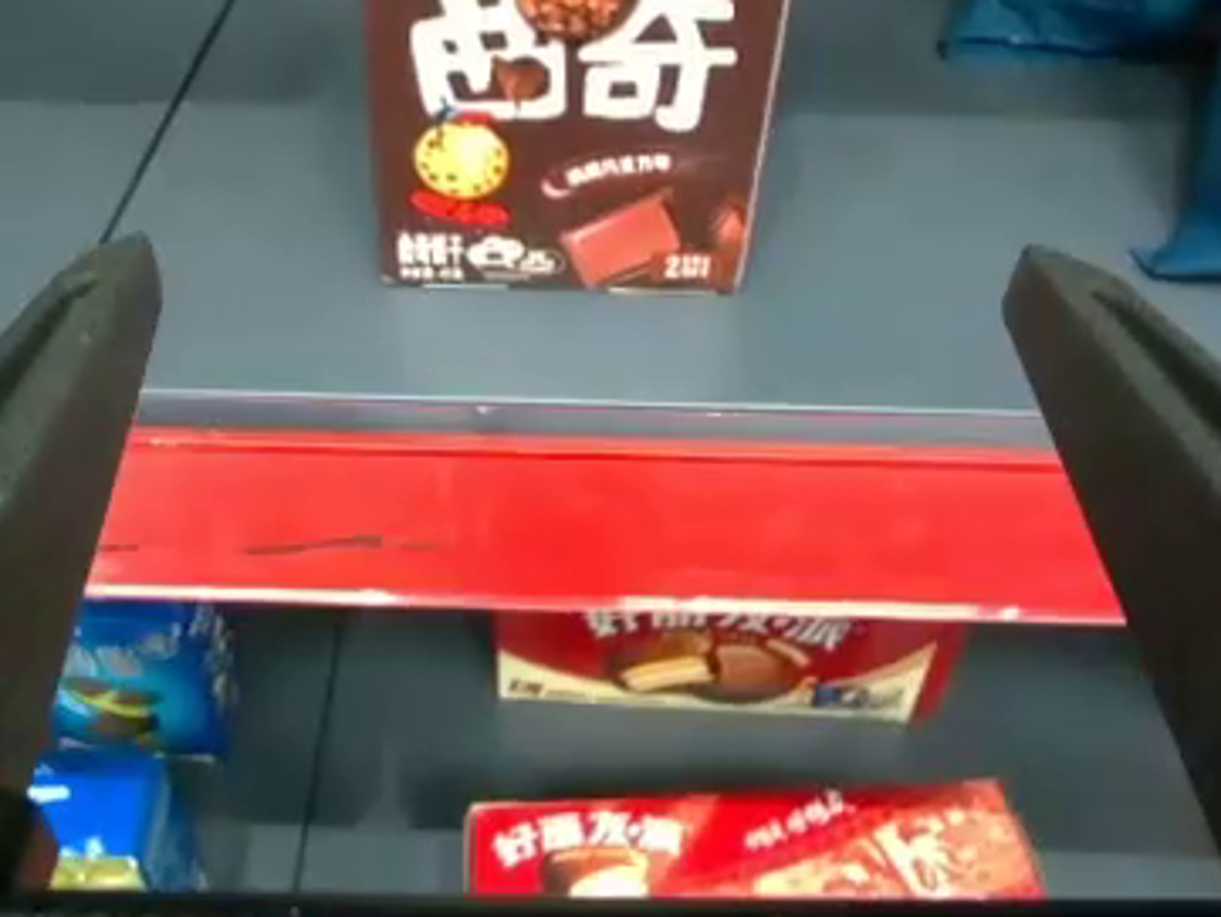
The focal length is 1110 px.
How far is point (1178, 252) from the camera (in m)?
0.292
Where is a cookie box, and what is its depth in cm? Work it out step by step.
Position in the image: (928, 840)
Endpoints: (465, 840), (1026, 840)
Size in the image = 1026 - 465 = 561 px
Real size ≈ 24.9 cm
Distance from the camera = focal length · real size / size in the image = 1110 · 24.9 / 561 = 49.3 cm
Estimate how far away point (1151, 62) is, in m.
0.386
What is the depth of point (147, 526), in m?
0.254
